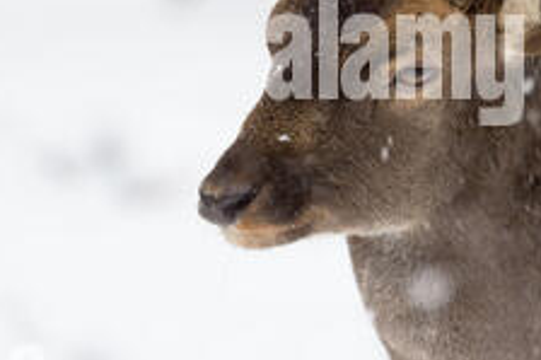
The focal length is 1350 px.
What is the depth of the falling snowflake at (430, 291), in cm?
316.6
